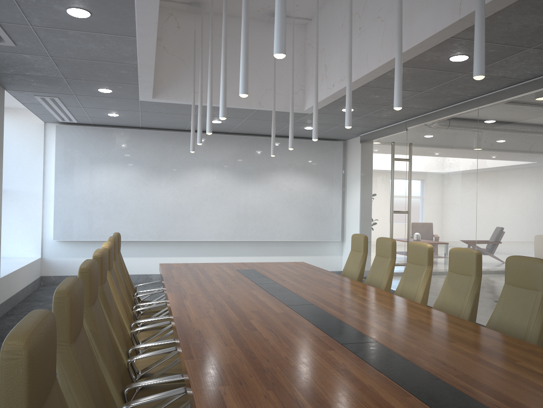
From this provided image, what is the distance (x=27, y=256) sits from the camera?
394 inches

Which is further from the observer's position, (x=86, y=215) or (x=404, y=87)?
(x=86, y=215)

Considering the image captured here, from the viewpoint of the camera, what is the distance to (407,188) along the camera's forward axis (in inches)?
354

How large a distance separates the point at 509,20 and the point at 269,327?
3438 mm

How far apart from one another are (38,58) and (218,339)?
4405 millimetres

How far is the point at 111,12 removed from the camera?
425cm

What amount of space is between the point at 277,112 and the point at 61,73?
3.69m

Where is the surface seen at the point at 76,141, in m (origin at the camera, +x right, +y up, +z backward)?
(-4.19, 1.35, -10.11)

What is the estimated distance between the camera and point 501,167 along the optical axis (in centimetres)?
664

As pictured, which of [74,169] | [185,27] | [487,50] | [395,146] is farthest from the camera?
[74,169]

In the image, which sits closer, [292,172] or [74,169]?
[74,169]

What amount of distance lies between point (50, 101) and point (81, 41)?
11.2 feet

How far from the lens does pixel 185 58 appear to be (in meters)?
7.76

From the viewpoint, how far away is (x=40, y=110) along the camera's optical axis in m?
8.85

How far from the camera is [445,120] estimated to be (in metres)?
7.92

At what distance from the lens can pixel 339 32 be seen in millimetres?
6842

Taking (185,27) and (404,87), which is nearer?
(404,87)

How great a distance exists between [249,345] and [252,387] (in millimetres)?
690

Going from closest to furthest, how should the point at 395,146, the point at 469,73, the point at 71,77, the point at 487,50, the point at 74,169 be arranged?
the point at 487,50 → the point at 469,73 → the point at 71,77 → the point at 395,146 → the point at 74,169

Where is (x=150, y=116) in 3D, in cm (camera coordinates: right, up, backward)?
(-236, 171, -921)

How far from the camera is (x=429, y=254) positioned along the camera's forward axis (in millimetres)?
5300

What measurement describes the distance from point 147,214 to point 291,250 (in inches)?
140

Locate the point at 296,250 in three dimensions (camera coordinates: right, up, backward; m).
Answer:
(0.61, -1.15, -11.62)
